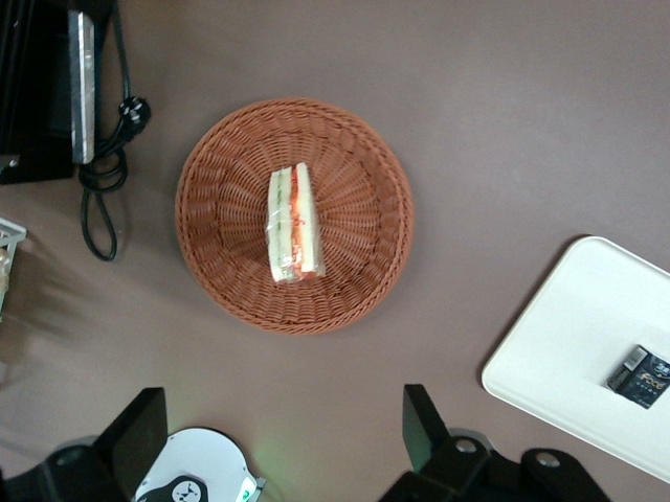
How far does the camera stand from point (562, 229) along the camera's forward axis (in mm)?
528

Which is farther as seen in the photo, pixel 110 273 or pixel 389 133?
pixel 110 273

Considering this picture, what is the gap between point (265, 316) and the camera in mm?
539

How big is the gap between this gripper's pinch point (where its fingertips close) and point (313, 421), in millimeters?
514

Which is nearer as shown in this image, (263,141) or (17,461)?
(263,141)

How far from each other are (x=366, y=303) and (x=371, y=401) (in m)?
0.189

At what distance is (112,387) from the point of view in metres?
0.643

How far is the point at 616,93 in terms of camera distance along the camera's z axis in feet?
1.581

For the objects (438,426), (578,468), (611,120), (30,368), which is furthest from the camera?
(30,368)

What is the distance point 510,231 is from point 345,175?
9.02 inches

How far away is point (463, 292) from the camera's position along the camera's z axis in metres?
0.560

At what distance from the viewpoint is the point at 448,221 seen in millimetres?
536

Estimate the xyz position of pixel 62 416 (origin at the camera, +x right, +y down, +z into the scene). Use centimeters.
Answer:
(-45.4, 26.4, 66.4)

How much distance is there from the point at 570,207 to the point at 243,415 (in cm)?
56.1

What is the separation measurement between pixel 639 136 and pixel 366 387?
0.487 meters

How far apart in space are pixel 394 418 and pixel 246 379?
0.235m

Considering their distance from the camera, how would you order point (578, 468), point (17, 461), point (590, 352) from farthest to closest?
point (17, 461), point (590, 352), point (578, 468)

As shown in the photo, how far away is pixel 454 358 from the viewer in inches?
23.13

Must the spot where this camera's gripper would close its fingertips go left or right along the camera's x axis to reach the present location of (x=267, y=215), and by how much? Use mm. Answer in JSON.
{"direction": "left", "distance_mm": 70}

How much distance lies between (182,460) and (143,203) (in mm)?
381

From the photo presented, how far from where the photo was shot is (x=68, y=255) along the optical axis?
0.587m

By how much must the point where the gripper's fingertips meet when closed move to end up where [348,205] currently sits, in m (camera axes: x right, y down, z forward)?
(0.025, -0.118, 0.357)

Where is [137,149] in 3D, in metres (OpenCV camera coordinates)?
(-0.267, -0.143, 0.539)

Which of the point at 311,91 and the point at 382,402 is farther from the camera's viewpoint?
the point at 382,402

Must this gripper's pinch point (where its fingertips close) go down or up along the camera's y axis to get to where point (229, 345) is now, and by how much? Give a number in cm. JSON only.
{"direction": "down", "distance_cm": 8.2}

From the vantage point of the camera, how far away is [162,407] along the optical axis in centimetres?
14.1

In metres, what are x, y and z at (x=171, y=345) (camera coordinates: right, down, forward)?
(-0.253, 0.136, 0.615)
